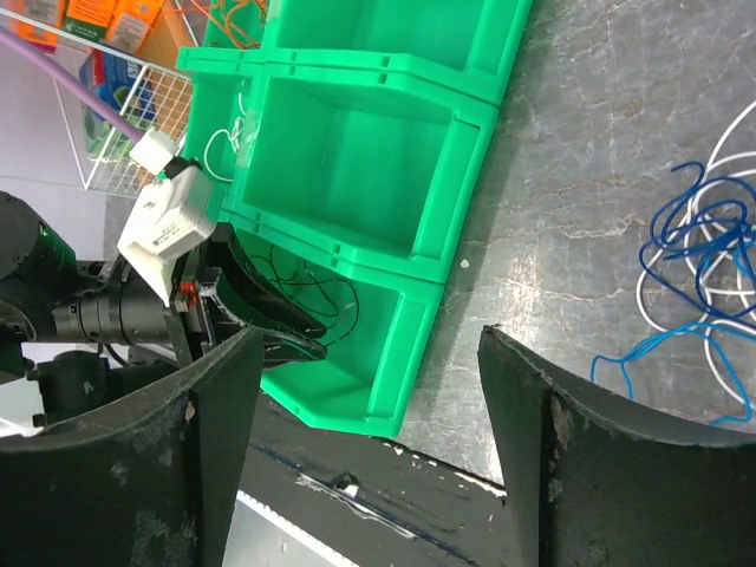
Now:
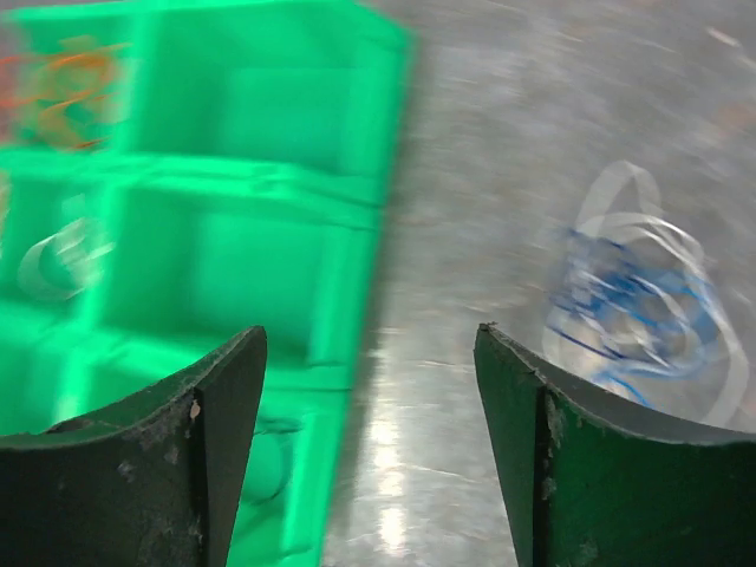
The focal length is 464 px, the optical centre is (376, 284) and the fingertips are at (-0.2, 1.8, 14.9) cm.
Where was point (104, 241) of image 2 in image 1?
[254, 127]
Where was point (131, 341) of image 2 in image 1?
[261, 219]
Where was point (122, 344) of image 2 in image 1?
[255, 219]
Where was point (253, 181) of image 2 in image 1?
[373, 71]
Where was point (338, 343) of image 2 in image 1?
[436, 238]
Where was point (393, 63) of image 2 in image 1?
out of view
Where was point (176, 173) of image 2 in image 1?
[309, 64]
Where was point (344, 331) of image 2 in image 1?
[443, 228]
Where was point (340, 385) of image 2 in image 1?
[436, 278]
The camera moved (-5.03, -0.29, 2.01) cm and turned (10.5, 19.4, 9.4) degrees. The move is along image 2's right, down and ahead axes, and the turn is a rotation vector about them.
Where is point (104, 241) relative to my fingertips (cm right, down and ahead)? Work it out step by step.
Match in image 1: (254, 127)
Lens distortion: small
With the camera's turn undone = (254, 127) rotated by (-10.5, -19.4, -9.4) degrees = (50, 237)
Parallax in x = 50 - 104 = -54 px
Pixels from centre = 50 - 376 = -326 px
Depth = (focal length * move right - pixels from centre * move ahead) / parallax = (464 * (-5.03) - (-326) * 2.01) / (-54) = (-2333.92 - (-655.26)) / (-54) = -1678.66 / (-54) = 31.1 cm
Right of the camera ≈ -18.4 cm
Down from the camera ≈ -2.9 cm
From the fingertips = (right, down, depth) - fingertips = (-18.4, -2.9, 31.1) - (-0.2, 1.8, 14.9) = (-18.2, -4.7, 16.2) cm
Between the fingers? no
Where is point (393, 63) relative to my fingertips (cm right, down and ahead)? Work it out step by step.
Match in image 1: out of view, so can't triangulate
Depth by eye ≈ 30.0 cm
Right of the camera ≈ 1.2 cm
Down from the camera ≈ -14.4 cm
From the fingertips = (right, down, depth) - fingertips = (1.2, -14.4, 30.0) - (-0.2, 1.8, 14.9) = (1.4, -16.2, 15.1) cm
Between the fingers? no
